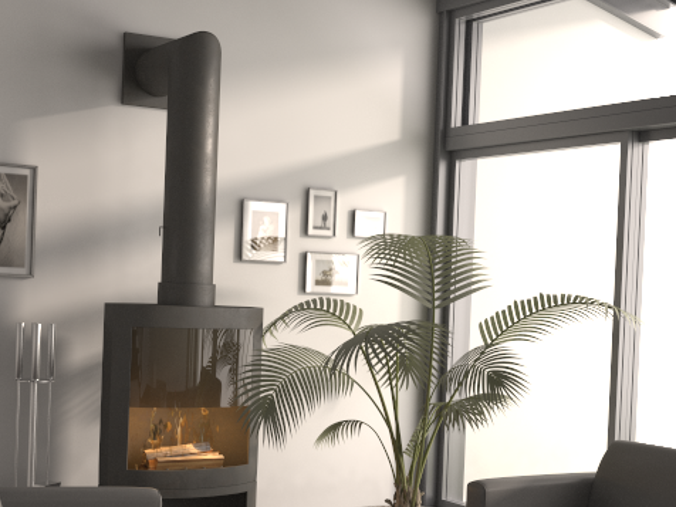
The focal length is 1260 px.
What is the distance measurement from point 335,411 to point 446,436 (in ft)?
2.43

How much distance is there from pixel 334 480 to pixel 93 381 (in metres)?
1.63

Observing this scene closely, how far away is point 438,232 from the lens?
7.73 metres

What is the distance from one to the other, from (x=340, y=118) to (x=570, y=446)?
275cm

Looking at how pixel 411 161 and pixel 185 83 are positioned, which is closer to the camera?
pixel 185 83

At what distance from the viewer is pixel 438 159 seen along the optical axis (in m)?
7.74

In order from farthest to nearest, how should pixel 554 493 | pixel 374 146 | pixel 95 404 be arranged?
pixel 374 146 → pixel 95 404 → pixel 554 493

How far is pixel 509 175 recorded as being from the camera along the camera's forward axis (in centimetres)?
812

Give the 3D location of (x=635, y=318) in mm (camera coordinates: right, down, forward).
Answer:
(1536, 337, 6452)

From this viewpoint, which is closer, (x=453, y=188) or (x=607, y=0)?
(x=453, y=188)

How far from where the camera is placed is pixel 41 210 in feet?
21.6

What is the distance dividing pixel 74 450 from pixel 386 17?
3.15 meters

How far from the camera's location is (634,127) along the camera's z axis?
631cm

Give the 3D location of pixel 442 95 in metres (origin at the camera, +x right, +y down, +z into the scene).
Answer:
(0.64, -0.96, 7.74)

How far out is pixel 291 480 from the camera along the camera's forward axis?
7.33m

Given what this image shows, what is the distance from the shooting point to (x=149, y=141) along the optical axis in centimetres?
689

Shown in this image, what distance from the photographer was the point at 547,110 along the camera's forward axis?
8.28 meters

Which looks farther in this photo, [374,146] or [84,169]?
[374,146]

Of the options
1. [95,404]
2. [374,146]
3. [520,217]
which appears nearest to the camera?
[95,404]

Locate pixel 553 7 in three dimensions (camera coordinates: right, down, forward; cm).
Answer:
(141, -161, 830)

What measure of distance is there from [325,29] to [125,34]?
1.25m

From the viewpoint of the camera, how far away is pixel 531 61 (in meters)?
8.21

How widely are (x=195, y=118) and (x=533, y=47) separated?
2.82 m
